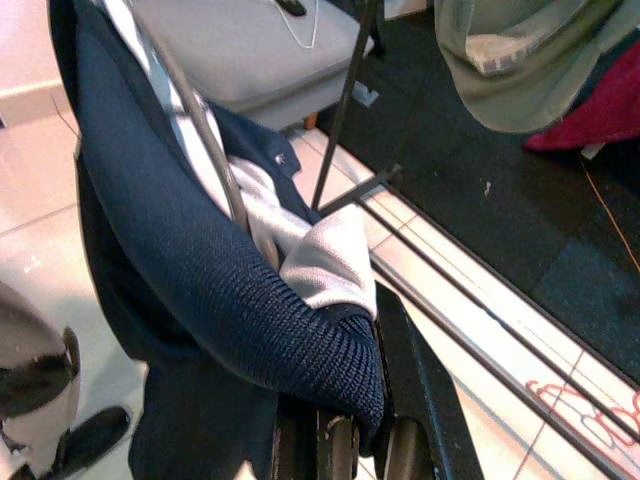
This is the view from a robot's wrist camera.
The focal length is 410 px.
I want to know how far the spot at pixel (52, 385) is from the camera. 0.461 m
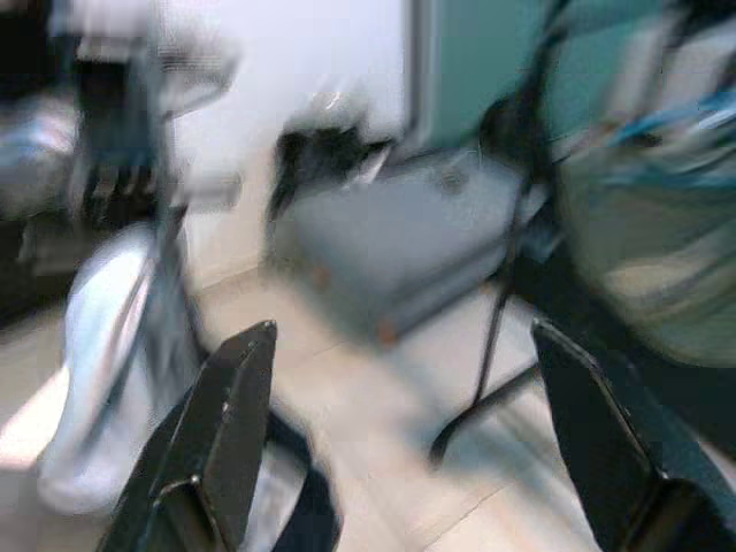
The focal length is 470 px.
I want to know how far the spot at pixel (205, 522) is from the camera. 0.069 m
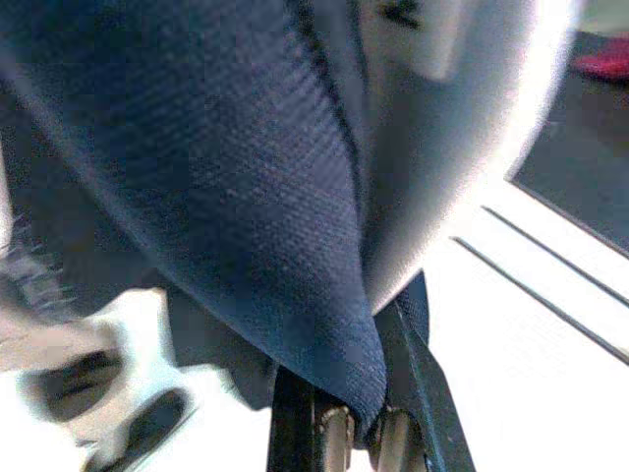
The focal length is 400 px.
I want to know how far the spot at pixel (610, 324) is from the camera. 0.799 m
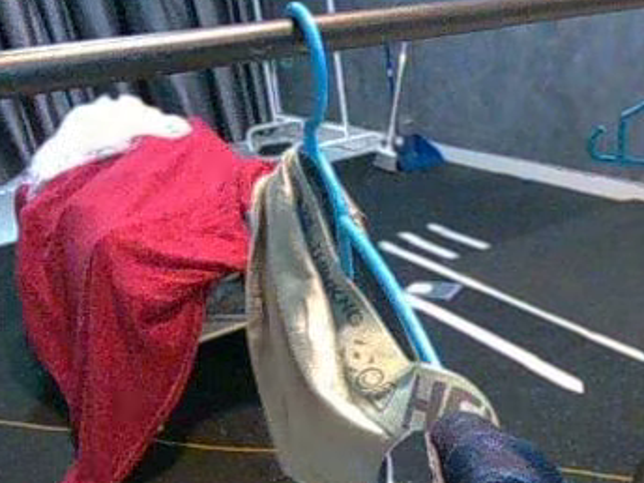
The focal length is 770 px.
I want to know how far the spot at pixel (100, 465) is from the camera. 1.326 m
